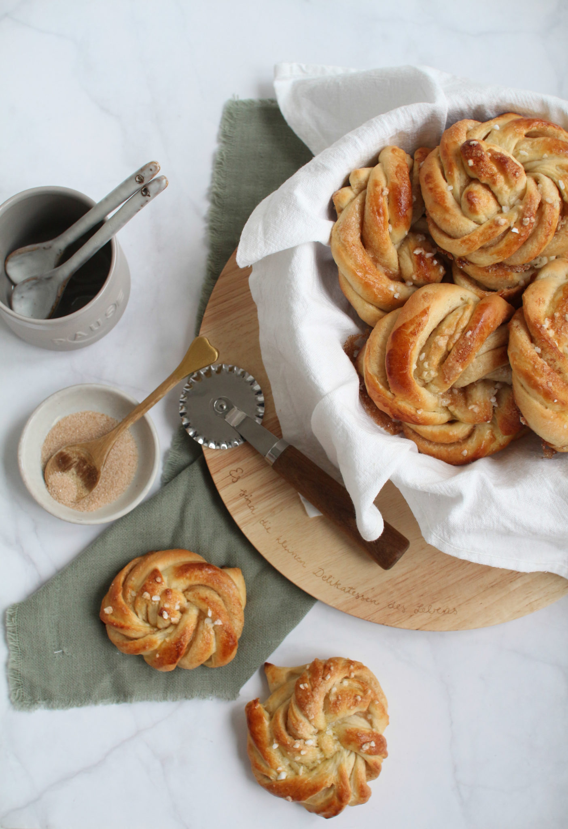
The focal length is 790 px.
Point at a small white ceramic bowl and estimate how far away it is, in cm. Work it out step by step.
Position in the image: (79, 404)
Opposite edges: (26, 424), (155, 476)
Span in the image = √((155 − 26)² + (476 − 424)²) = 139 px
True span ≈ 9.3 cm
Distance from the camera = focal length × true span / span in the image = 790 × 9.3 / 139 = 52.9 cm
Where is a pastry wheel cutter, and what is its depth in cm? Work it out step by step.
Position in the image: (239, 421)
Opposite edges: (188, 378), (398, 559)
Span in the image = √((398 − 188)² + (559 − 378)²) = 277 px
True span ≈ 18.2 cm
Distance from the camera = focal length × true span / span in the image = 790 × 18.2 / 277 = 51.9 cm
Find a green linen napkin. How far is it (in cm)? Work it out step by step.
Position in the image: (175, 511)
Opposite edges: (109, 701), (275, 105)
Span in the image = √((275 − 109)² + (701 − 105)²) = 619 px
True span ≈ 41.7 cm
Distance from the camera = focal length × true span / span in the image = 790 × 41.7 / 619 = 53.2 cm
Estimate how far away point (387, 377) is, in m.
0.444
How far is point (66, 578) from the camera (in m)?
0.530
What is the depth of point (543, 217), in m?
0.431
